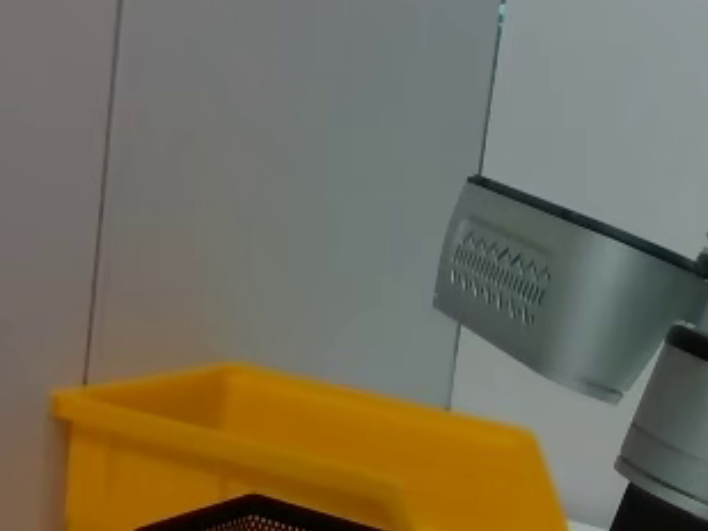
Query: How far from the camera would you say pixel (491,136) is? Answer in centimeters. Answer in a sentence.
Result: The camera is separated from pixel (491,136) by 100.8 cm.
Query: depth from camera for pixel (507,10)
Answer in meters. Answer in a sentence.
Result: Pixel (507,10) appears at a camera distance of 0.998 m.
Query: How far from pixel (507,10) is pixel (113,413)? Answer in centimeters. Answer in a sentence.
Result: The 3D distance between pixel (113,413) and pixel (507,10) comes to 49.6 cm.
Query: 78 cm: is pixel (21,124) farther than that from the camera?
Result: No.
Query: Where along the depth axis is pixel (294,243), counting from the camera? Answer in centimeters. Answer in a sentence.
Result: The range from the camera to pixel (294,243) is 80.7 cm.
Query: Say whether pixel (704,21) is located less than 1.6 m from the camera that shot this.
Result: Yes.
